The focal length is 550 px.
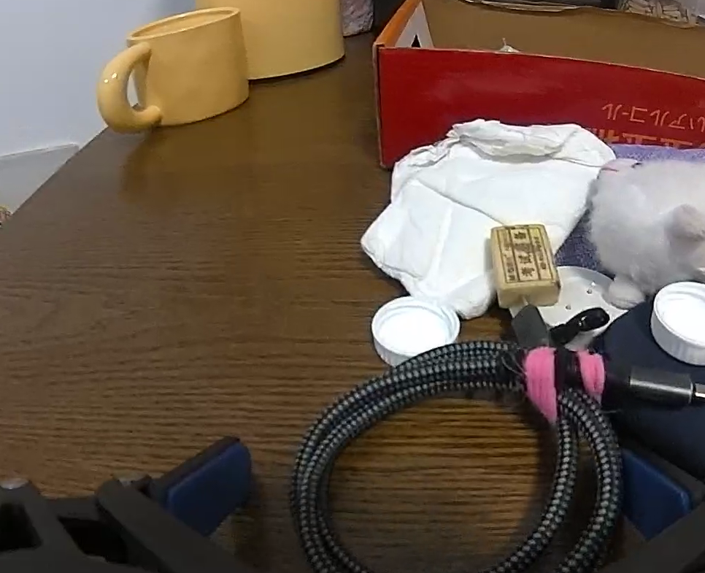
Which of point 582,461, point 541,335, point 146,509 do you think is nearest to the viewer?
point 146,509

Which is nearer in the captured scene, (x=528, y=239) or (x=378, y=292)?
(x=528, y=239)

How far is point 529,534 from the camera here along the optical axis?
13.1 cm

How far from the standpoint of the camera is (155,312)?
0.224 meters

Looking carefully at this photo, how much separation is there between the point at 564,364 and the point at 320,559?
84 millimetres

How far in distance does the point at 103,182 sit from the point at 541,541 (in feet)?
1.112

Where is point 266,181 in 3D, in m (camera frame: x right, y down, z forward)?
(-0.051, -0.061, 0.309)

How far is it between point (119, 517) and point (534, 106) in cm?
25.6

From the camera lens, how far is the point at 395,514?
0.142m

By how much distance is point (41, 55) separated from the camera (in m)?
0.763

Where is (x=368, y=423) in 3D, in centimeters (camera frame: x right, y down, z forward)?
(0.4, 4.0, 15.7)

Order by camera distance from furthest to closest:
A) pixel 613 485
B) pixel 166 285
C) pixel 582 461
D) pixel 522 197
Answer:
pixel 166 285, pixel 522 197, pixel 582 461, pixel 613 485

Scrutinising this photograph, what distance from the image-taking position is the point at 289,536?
0.457 ft

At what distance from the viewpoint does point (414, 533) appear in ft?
0.448

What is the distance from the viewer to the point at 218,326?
212 millimetres

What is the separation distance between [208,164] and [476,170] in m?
0.186

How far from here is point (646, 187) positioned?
0.167 meters

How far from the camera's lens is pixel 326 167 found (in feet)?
1.032

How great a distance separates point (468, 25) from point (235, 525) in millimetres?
442

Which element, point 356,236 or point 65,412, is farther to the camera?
point 356,236

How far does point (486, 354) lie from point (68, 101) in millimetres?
918

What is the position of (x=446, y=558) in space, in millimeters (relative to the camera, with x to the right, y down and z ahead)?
(23, 72, 129)

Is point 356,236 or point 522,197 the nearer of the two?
point 522,197
